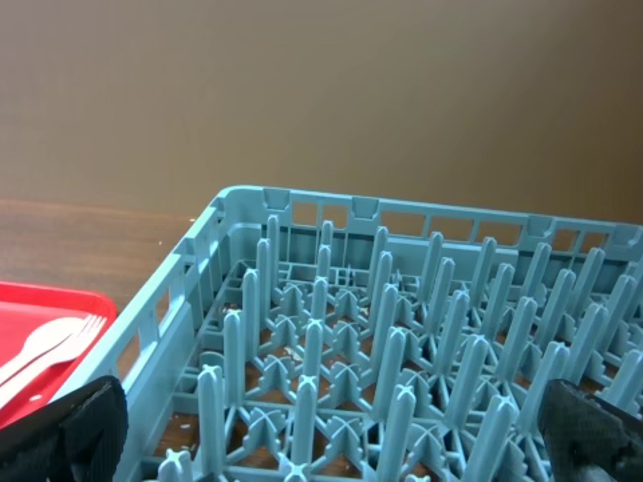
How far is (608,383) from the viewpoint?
0.368m

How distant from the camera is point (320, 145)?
1.895 feet

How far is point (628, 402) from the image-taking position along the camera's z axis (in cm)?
33.2

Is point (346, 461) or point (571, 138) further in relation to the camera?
point (571, 138)

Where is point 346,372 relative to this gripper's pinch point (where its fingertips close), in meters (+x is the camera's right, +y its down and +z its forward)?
(0.017, 0.068, 0.242)

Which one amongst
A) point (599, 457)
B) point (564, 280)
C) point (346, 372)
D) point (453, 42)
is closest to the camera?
point (599, 457)

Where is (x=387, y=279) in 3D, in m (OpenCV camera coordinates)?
(0.068, 0.039, 0.441)

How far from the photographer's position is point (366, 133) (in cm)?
56.8

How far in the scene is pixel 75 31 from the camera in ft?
1.750

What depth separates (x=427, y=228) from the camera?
1.512 ft

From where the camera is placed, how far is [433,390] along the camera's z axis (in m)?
0.351

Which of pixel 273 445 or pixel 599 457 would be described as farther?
pixel 273 445

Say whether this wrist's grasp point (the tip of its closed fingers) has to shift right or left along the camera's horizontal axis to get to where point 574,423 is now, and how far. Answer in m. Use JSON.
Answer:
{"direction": "right", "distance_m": 0.046}

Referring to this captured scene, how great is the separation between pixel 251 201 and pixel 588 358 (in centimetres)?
34.4

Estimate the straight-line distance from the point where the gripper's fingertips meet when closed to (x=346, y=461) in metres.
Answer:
0.224

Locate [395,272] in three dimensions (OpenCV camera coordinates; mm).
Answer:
(83, 35, 483)

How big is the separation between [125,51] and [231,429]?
0.475m

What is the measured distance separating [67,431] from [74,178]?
24.80 inches

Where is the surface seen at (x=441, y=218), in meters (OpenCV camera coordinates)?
(0.133, -0.025, 0.478)

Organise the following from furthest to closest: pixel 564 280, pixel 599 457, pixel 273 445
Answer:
pixel 564 280
pixel 273 445
pixel 599 457

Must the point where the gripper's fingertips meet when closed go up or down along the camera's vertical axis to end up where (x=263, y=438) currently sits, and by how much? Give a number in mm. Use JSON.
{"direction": "down", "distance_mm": 98}

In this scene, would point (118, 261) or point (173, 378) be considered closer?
point (173, 378)

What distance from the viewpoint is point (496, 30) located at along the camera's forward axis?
0.508 m

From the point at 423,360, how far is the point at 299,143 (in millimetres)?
332

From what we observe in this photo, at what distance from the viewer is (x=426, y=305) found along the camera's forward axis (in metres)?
0.444

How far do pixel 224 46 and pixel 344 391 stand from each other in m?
0.429

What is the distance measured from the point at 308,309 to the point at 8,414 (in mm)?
242
